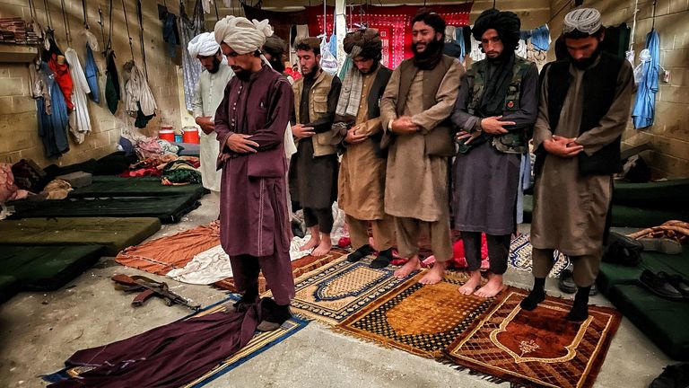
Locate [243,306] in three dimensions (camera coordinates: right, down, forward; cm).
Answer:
(-61, 68, 288)

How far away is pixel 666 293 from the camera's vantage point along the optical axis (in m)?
2.79

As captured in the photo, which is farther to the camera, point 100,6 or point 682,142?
point 100,6

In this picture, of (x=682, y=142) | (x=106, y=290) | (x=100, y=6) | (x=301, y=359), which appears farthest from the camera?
(x=100, y=6)

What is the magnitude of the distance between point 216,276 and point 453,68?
2247 millimetres

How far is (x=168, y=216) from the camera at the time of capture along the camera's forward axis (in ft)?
16.3

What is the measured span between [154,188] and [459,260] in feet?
13.4

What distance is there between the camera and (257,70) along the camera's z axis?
2584 mm

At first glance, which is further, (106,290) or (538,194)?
(106,290)

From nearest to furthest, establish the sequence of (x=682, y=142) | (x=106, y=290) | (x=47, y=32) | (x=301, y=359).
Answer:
(x=301, y=359), (x=106, y=290), (x=682, y=142), (x=47, y=32)

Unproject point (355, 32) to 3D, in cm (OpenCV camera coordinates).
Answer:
(8, -112, 332)

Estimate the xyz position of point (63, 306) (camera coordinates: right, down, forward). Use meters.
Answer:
(-1.85, 0.74, 3.14)

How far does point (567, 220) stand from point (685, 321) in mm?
788

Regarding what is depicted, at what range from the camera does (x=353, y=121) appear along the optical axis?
3.52m

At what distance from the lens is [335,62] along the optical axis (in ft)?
18.2

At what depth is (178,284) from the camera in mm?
3492

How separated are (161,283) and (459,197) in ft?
7.03

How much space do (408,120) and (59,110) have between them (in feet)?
17.7

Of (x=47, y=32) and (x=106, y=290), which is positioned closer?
(x=106, y=290)

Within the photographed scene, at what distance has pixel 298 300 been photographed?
311 centimetres

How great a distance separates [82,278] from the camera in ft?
11.8

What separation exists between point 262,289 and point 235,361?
0.93m

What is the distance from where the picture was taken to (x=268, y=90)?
2525mm
